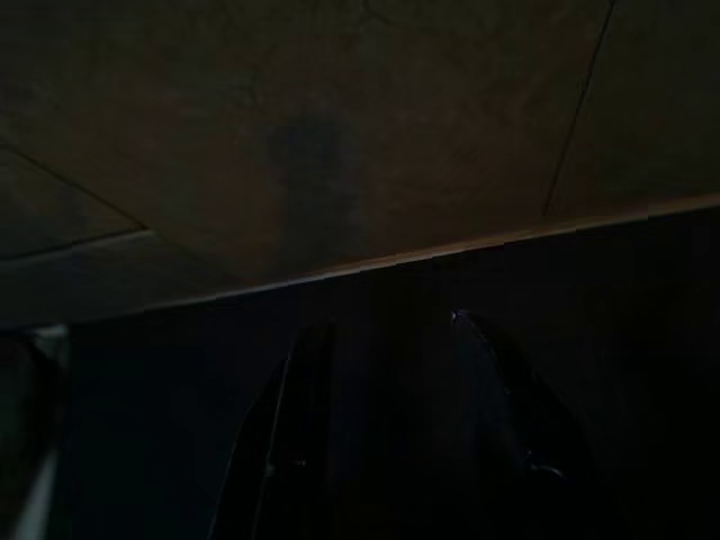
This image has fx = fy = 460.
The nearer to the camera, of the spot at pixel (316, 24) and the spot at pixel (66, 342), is the spot at pixel (316, 24).
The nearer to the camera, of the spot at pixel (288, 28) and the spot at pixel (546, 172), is the spot at pixel (288, 28).
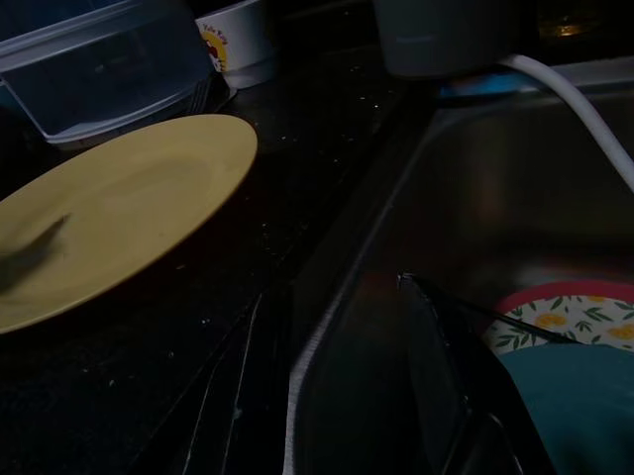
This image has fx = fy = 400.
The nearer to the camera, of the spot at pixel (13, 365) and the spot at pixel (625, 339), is the spot at pixel (13, 365).
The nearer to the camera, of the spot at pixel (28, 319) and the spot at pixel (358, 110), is the spot at pixel (28, 319).
